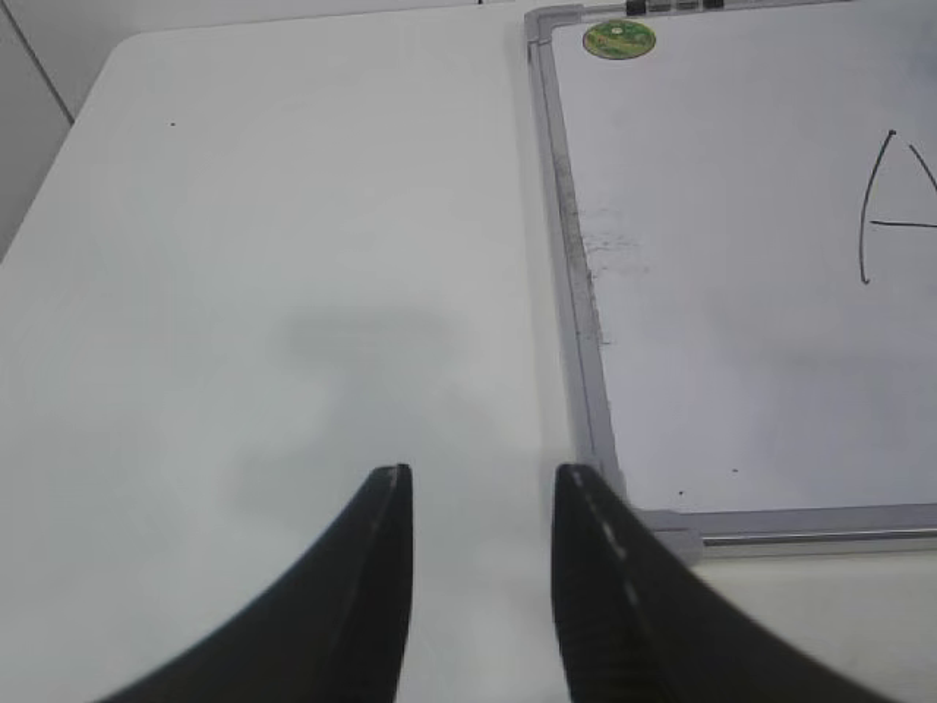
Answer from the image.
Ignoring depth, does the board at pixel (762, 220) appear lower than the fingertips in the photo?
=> No.
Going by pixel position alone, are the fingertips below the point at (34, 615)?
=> No.
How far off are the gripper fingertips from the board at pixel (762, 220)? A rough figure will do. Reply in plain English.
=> The separation between the fingertips and the board at pixel (762, 220) measures 37 cm.
